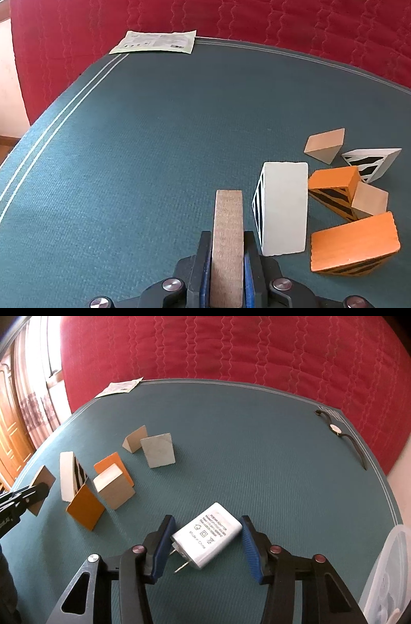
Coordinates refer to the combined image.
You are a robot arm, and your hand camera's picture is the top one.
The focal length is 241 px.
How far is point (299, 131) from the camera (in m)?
0.24
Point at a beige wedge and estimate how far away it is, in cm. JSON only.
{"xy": [324, 145], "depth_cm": 20.6}
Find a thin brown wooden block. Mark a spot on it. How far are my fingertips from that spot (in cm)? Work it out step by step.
Where the fingertips would meet: at (229, 238), depth ≈ 13.1 cm
Thin brown wooden block: at (228, 213), depth ≈ 11.5 cm
Ahead = object depth − fingertip depth = 11.5 − 13.1 = -1.6 cm
Right of the fingertips ≈ -0.1 cm
Down from the fingertips ≈ -1.6 cm
Distance = √(ahead² + right² + down²) = √((-1.6)² + (-0.1)² + (-1.6)²) = 2.3 cm
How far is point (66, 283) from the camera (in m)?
0.11
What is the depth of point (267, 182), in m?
0.14
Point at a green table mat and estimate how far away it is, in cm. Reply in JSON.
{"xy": [131, 155], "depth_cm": 19.1}
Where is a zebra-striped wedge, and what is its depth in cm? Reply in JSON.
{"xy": [373, 161], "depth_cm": 18.7}
